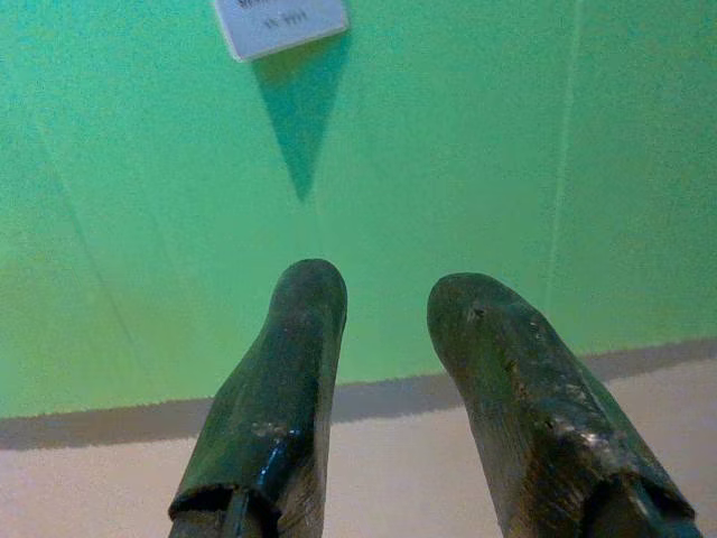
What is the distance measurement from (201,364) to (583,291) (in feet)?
0.72

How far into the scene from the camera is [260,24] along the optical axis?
0.17 meters

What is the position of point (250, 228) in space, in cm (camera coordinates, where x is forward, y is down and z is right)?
(22.3, -1.7, -5.3)

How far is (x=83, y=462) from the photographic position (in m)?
0.33

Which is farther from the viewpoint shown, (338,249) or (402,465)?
(402,465)

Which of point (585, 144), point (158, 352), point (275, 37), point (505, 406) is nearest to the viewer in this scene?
point (505, 406)

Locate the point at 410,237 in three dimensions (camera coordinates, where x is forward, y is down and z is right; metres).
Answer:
(0.227, -0.013, 0.026)

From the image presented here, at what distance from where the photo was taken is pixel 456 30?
7.26 inches

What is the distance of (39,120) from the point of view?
0.20 metres

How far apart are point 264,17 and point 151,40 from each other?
0.171 ft

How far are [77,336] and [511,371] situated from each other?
0.864ft

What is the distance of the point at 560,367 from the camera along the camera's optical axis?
0.06m

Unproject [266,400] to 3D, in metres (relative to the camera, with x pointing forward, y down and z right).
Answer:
(0.059, 0.018, -0.012)

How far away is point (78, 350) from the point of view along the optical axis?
26.0 centimetres

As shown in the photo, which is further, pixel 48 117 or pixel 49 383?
pixel 49 383

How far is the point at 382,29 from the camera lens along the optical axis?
0.18m

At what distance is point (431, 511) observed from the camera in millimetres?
360

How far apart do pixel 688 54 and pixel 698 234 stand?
0.09 meters

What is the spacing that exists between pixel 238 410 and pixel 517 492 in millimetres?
42

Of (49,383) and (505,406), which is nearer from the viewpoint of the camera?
(505,406)

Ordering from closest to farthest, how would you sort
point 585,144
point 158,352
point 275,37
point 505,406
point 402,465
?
point 505,406 < point 275,37 < point 585,144 < point 158,352 < point 402,465

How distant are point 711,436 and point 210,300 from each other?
0.36m

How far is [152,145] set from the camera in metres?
0.20
